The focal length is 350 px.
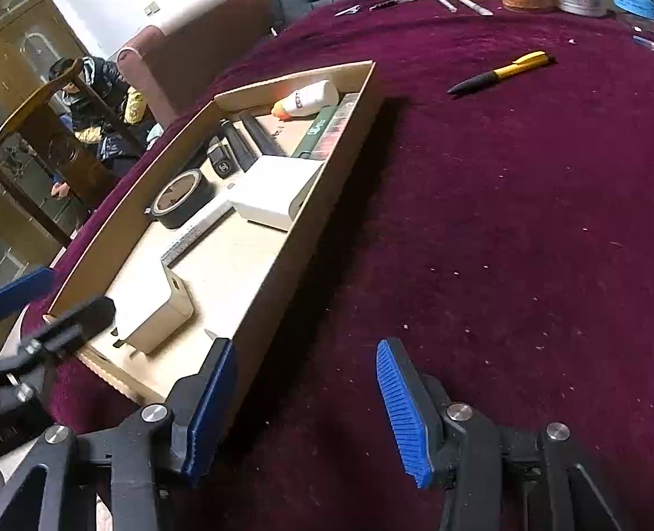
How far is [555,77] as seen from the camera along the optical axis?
222 millimetres

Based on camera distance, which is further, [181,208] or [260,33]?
[260,33]

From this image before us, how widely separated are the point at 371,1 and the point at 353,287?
63.4 cm

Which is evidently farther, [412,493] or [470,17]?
[470,17]

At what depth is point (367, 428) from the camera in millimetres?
134

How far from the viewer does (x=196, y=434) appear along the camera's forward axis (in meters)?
0.07

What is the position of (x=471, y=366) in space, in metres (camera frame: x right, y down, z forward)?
(0.061, 0.043, 0.134)

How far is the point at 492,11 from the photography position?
13.48 inches

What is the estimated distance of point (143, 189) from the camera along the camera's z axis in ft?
0.97

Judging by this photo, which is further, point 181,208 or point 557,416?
point 181,208

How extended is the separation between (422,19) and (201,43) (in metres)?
1.23

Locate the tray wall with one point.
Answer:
[301, 247]

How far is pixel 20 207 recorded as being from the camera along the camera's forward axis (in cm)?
200.1

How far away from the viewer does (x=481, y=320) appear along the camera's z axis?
144 millimetres

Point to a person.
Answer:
[69,94]

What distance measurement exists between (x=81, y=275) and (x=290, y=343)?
0.21 meters

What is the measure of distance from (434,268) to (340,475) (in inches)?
4.19

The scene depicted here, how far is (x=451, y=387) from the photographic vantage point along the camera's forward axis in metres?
0.13

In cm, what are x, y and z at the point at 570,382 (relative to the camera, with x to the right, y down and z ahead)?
(10.0, 4.8, 11.1)
